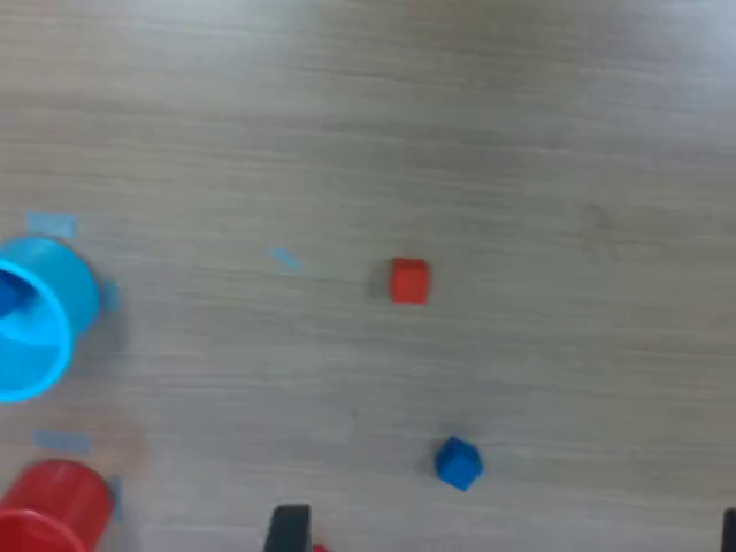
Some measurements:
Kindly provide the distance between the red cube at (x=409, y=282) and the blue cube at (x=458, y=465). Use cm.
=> I'd say 15.3 cm.
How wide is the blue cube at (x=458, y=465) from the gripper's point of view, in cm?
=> Best guess: 3.8 cm.
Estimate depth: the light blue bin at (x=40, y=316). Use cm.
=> 50.4 cm or so.
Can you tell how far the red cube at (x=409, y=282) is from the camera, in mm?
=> 477 mm, roughly.
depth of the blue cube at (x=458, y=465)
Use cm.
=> That's 53.1 cm.
